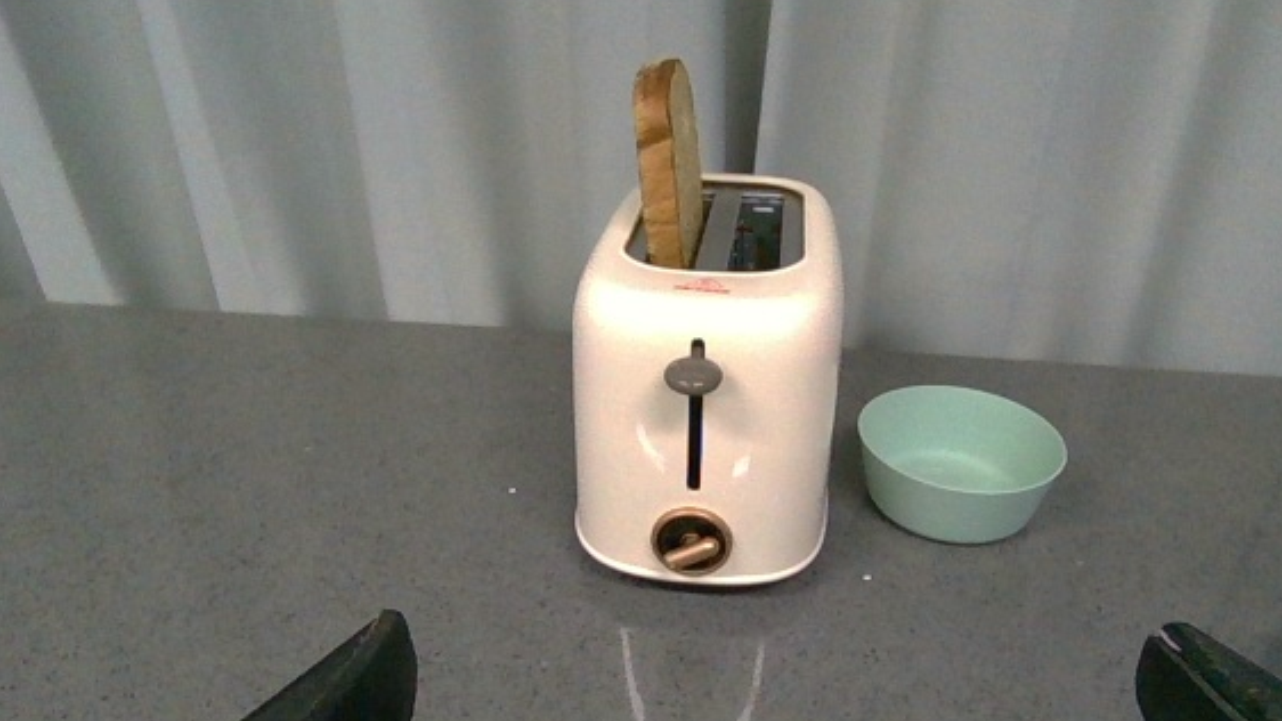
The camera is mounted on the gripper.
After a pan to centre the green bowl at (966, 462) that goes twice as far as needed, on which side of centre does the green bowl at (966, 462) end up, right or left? Left.
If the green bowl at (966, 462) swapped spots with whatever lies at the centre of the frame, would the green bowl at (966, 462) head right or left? Left.
